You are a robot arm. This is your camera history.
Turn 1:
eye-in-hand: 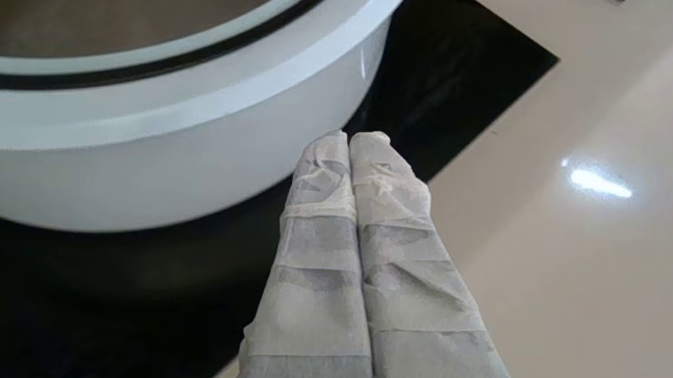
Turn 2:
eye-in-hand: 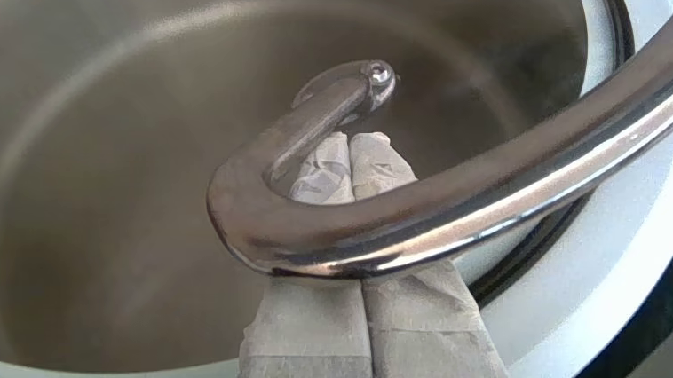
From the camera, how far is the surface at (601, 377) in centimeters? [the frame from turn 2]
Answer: 27.9
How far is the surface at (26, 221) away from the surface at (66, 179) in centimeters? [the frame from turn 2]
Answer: 3.6
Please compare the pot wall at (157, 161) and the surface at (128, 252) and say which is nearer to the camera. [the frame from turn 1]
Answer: pot wall at (157, 161)
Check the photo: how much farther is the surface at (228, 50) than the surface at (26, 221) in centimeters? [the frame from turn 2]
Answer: 7.3
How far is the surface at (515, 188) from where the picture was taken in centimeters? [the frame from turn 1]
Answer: 35.1
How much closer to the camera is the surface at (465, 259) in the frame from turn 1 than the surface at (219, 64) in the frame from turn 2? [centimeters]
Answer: 5.2
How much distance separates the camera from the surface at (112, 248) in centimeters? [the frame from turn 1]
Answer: 29.6
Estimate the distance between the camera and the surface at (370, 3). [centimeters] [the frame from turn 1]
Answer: 23.8
